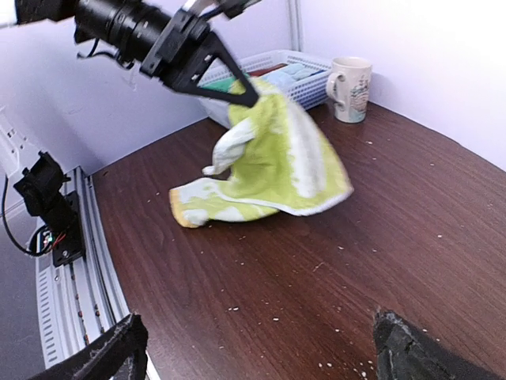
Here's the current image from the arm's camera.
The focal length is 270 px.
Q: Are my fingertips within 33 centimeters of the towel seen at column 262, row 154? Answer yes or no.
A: Yes
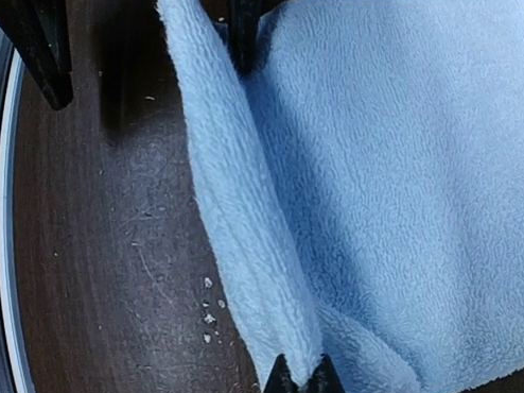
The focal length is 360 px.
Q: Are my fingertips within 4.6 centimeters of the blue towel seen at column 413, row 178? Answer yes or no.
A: No
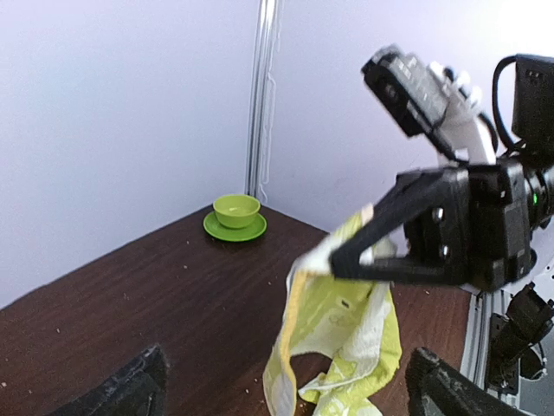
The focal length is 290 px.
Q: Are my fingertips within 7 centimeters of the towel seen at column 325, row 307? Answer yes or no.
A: No
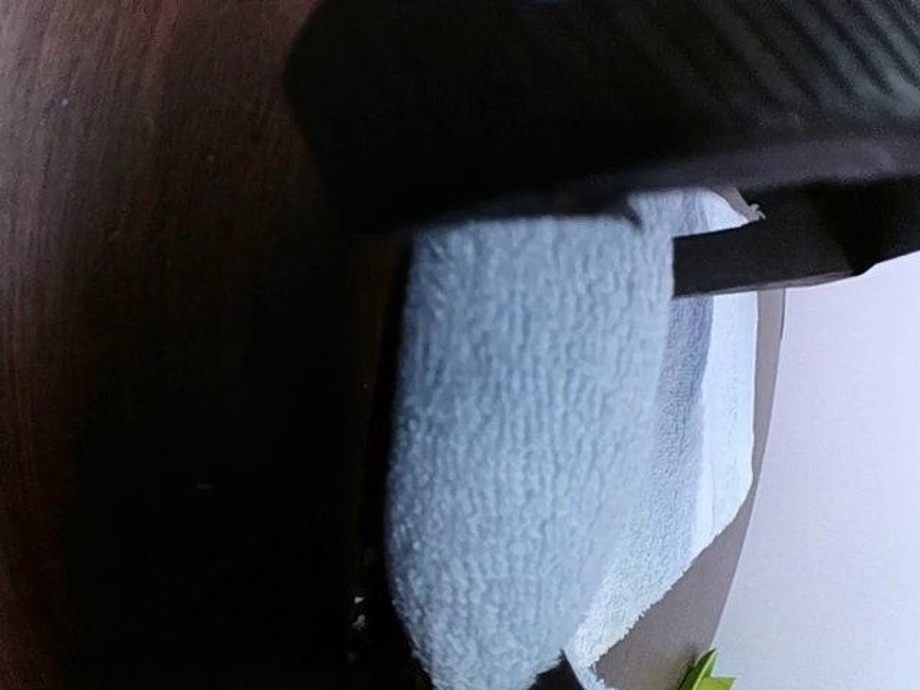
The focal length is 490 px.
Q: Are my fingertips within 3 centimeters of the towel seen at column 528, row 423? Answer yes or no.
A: No
